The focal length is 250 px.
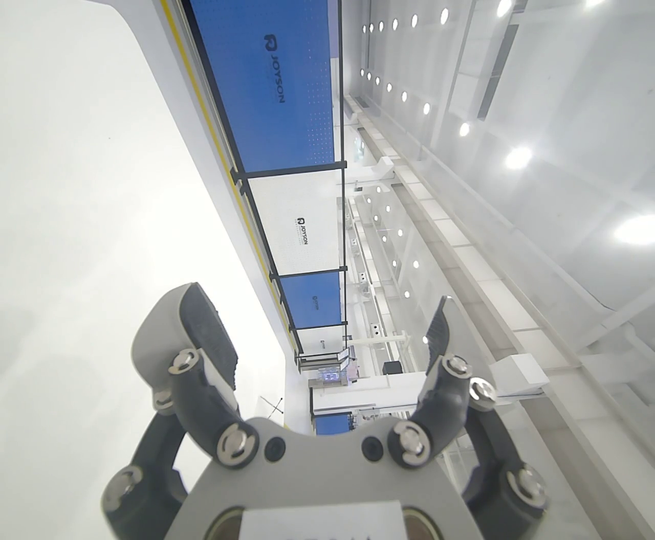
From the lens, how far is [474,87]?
3.994m

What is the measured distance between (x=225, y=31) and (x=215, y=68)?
0.232 metres

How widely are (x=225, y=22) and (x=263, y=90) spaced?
0.419 metres

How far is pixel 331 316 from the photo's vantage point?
3.530 metres

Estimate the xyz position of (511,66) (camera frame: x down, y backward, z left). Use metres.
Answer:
(-3.293, -3.338, -2.798)

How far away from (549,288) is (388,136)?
5.611m

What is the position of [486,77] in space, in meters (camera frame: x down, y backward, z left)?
(-3.466, -3.744, -2.681)

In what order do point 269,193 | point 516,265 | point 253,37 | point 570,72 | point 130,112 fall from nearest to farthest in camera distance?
point 130,112 < point 253,37 < point 269,193 < point 570,72 < point 516,265

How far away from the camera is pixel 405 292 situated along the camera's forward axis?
6.155 m

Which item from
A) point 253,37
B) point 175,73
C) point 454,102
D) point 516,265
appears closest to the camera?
point 175,73

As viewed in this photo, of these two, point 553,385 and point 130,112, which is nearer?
point 130,112

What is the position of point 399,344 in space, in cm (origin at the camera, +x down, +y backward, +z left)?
(153.3, -594.1, -193.6)

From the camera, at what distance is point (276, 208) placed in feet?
7.838

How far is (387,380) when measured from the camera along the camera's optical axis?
4431mm

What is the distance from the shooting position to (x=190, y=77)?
154.9 centimetres

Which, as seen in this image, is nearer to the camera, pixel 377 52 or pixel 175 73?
pixel 175 73

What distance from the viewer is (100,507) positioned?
18.6 centimetres

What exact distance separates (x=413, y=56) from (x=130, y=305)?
772.4 centimetres

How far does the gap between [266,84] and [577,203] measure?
12.668 feet

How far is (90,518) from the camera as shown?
0.573ft

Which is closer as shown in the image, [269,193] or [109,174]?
[109,174]

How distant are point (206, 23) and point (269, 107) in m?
0.589

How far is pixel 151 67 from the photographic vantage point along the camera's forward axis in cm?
118.8
